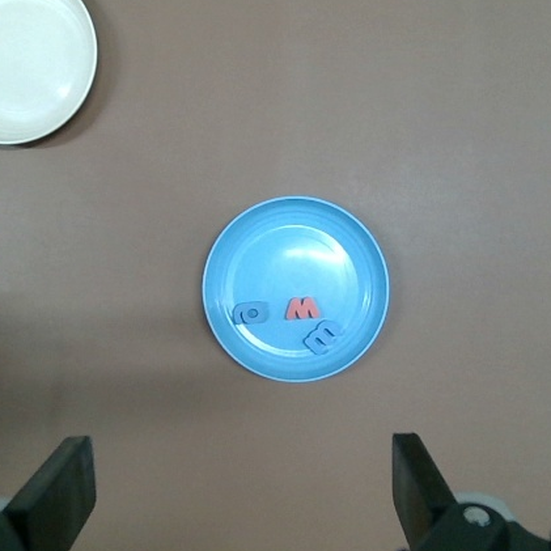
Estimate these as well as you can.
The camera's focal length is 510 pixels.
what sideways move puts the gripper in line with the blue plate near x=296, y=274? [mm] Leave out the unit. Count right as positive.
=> +35
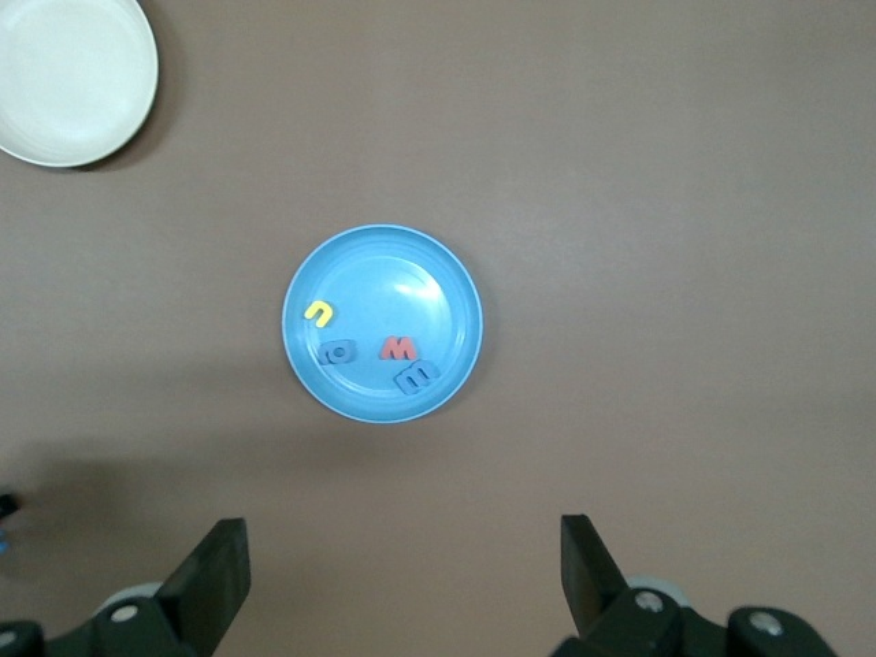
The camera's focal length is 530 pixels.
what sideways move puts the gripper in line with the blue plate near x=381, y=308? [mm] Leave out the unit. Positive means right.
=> -47
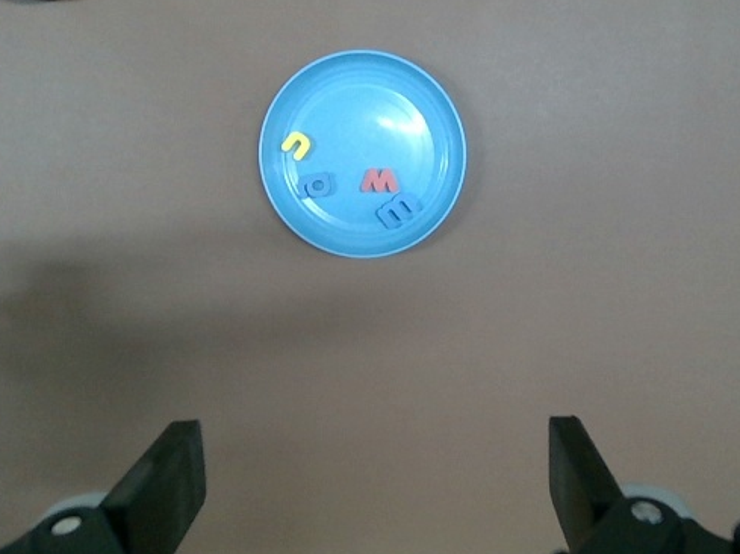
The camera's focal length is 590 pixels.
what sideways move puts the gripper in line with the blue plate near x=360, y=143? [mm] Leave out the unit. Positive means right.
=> -40
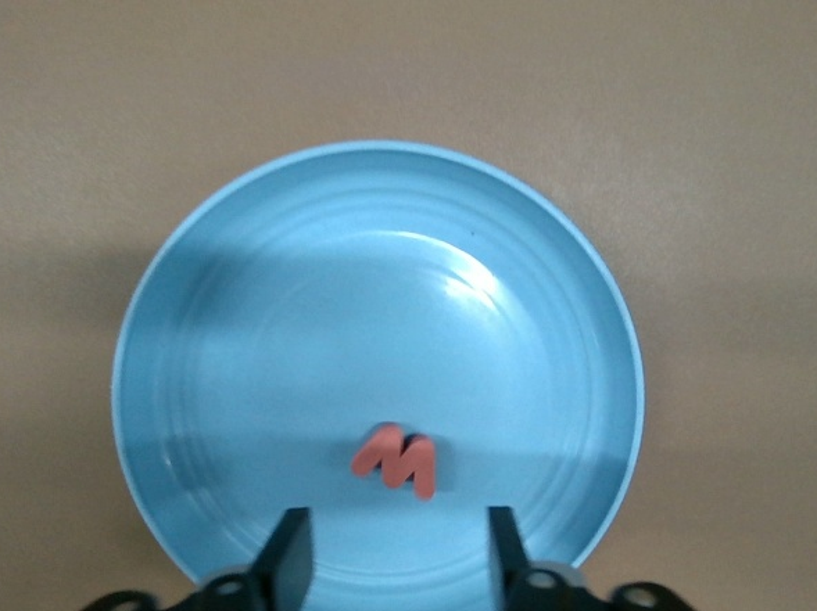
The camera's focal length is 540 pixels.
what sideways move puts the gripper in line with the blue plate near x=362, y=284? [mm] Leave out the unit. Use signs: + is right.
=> -17
